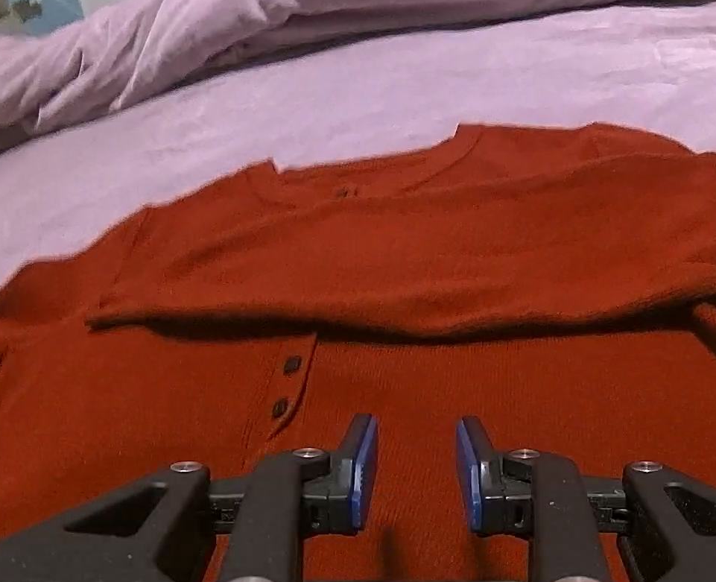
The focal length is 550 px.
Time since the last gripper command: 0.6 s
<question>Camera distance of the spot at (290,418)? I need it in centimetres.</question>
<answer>Depth: 24.1 cm.</answer>
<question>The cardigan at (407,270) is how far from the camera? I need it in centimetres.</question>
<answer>29.7 cm from the camera.</answer>
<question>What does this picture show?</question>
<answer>A robot gripper is positioned over a reddish-orange long-sleeved garment laid out on a pale purple sheet, with one sleeve folded across its front.</answer>
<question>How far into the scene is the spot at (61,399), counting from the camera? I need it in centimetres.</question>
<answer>Around 29.2 cm.</answer>
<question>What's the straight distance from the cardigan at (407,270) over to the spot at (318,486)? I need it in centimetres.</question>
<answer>It comes to 21.0 cm.</answer>
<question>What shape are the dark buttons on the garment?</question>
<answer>Roughly square</answer>
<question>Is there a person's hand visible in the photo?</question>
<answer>No, there is no person's hand in view.</answer>
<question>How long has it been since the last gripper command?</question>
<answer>It has been 0.6 s since the last gripper command.</answer>
